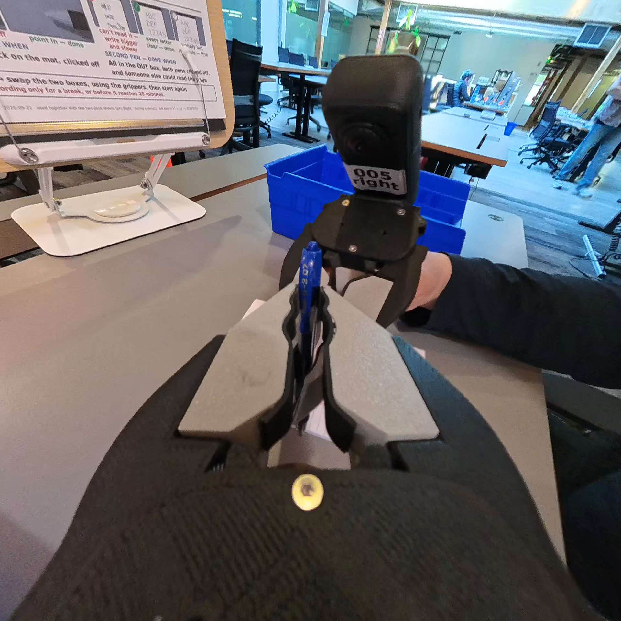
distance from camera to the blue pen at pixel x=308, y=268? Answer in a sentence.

In camera coordinates, the blue pen at pixel x=308, y=268 has a depth of 12.5 cm.

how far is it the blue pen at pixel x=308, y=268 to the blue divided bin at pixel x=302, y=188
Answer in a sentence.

The blue pen at pixel x=308, y=268 and the blue divided bin at pixel x=302, y=188 sit about 28.4 cm from each other.

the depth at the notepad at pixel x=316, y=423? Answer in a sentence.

From the lens, the notepad at pixel x=316, y=423 is about 21.8 cm away.

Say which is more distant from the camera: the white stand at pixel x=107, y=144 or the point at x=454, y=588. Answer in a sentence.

Checking the white stand at pixel x=107, y=144 against the point at x=454, y=588, the farther from the camera turns out to be the white stand at pixel x=107, y=144.

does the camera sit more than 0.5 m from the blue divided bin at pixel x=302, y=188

no

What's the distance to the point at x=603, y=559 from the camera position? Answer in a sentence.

The estimated depth of the point at x=603, y=559 from the camera is 26.0 cm.

